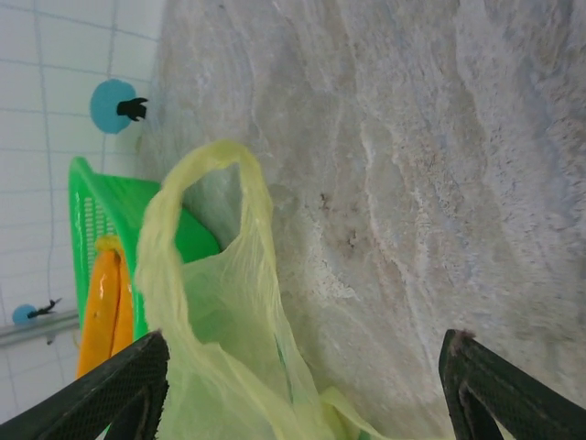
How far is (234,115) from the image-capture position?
0.310 metres

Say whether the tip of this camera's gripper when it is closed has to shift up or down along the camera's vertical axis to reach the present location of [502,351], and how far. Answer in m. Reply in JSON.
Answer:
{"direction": "down", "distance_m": 0.026}

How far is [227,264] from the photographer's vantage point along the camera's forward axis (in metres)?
0.259

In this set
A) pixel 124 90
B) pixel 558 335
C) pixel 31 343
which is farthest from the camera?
pixel 31 343

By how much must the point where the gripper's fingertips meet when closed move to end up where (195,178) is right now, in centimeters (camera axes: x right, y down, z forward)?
(-4.6, -5.3, 5.9)

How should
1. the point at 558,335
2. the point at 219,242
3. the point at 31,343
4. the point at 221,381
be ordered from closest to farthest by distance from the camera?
the point at 558,335 → the point at 221,381 → the point at 219,242 → the point at 31,343

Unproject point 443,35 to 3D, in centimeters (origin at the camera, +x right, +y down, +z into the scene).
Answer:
(6.8, -8.6, 16.4)

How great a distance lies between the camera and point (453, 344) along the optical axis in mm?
88

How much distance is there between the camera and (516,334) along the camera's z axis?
15.7 centimetres

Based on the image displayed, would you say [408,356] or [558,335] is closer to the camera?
[558,335]

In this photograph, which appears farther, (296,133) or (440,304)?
(296,133)

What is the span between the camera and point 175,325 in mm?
197

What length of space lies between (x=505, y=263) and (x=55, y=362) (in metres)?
0.921

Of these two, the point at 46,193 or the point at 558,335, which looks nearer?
the point at 558,335

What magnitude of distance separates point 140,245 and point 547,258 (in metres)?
0.177

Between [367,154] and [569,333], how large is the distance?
12.6cm

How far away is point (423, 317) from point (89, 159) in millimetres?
542

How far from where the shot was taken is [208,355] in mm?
229

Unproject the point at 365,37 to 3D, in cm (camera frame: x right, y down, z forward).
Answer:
(3.8, -10.1, 19.7)

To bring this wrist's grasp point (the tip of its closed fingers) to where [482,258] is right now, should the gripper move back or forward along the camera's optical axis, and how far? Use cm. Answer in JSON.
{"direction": "forward", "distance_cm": 7.0}

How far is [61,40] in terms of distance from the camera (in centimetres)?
40.6

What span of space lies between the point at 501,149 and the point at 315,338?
18.1cm

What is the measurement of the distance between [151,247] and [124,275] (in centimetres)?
28.4

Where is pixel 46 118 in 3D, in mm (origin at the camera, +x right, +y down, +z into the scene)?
(-329, -134, 465)

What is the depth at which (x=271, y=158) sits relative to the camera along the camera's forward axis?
0.279 metres

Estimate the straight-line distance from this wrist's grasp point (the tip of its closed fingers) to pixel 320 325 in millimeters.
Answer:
173

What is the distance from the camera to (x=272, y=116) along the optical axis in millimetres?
271
